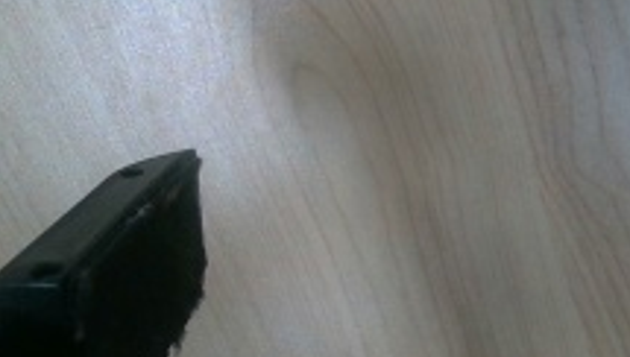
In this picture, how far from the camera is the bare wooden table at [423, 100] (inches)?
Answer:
6.0 inches.
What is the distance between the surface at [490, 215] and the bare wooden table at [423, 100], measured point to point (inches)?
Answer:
1.4 inches.
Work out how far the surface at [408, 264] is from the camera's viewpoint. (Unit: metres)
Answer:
0.166 metres.
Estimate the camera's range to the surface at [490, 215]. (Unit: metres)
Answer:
0.160 metres.
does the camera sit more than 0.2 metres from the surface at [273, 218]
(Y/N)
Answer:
N.
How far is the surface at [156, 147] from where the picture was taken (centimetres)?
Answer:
15.8 centimetres.
